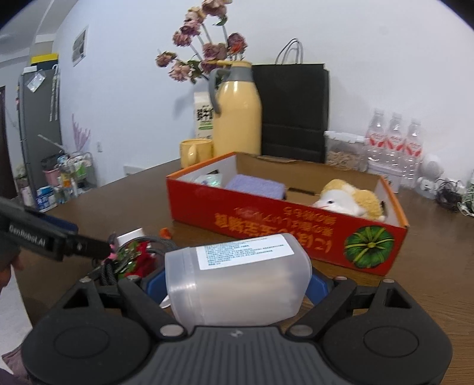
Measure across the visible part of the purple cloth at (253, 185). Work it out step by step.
Physical size ≈ 9.9 cm
Opposite edges: (230, 181), (285, 191)
Size in the image = √((285 − 230)² + (191 − 181)²) = 56 px
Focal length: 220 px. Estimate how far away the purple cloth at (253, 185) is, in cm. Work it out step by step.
Distance from the camera = focal length × physical size ÷ size in the image = 220 × 9.9 ÷ 56 = 38.9 cm
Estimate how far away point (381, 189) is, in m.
0.338
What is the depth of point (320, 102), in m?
0.525
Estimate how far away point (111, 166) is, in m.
1.418
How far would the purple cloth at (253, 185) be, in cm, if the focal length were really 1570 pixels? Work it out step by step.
Distance from the camera = focal length × physical size ÷ size in the image = 1570 × 9.9 ÷ 56 = 277.6 cm
